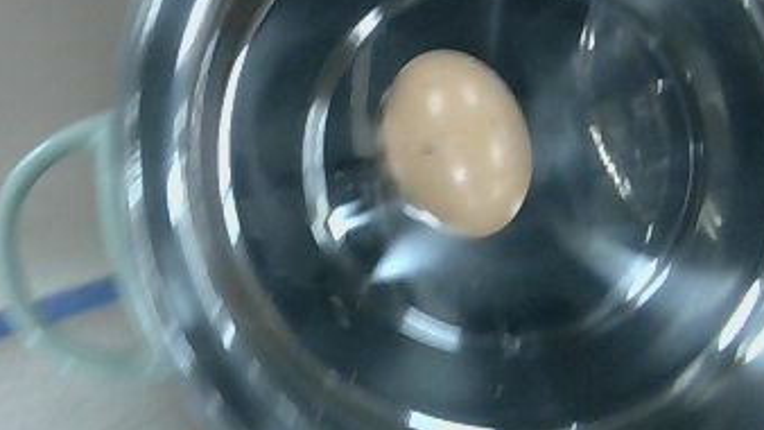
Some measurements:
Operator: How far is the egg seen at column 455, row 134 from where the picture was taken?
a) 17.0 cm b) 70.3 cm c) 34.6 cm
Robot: c)
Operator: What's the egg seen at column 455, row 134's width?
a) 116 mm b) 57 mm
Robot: b)
